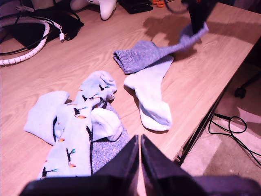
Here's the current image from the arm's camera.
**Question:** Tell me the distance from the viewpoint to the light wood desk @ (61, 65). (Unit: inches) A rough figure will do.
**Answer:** The depth is 17 inches.

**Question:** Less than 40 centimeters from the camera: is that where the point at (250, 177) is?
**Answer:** no

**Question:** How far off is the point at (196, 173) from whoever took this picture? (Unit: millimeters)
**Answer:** That's 1003 millimeters.

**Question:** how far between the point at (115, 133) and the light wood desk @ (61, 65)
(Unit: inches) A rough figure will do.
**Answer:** Straight line: 10 inches.

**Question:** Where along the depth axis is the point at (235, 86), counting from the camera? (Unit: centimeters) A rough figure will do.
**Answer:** Around 144 centimeters.

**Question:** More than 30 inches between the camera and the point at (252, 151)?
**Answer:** yes

